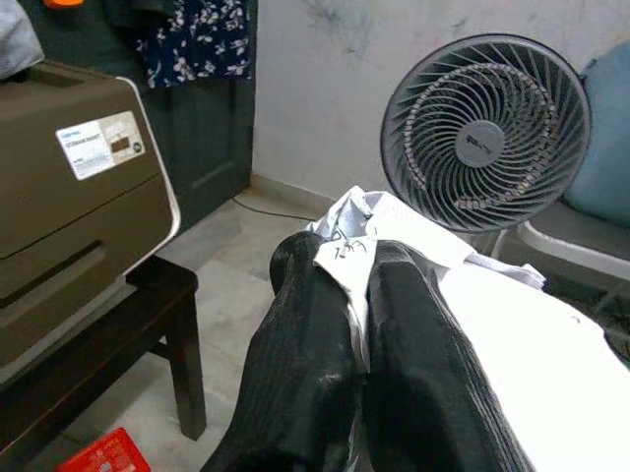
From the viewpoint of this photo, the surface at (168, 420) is 853 mm away.
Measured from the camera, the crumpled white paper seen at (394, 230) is 95 mm away.
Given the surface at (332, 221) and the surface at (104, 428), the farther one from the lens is the surface at (104, 428).
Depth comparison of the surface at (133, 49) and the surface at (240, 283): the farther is the surface at (240, 283).
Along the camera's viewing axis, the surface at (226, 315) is 1104 mm out.
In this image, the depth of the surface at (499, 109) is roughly 513 mm.
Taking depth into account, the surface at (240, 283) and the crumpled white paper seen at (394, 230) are 1149 mm apart.
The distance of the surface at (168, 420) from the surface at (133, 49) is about 855 mm.
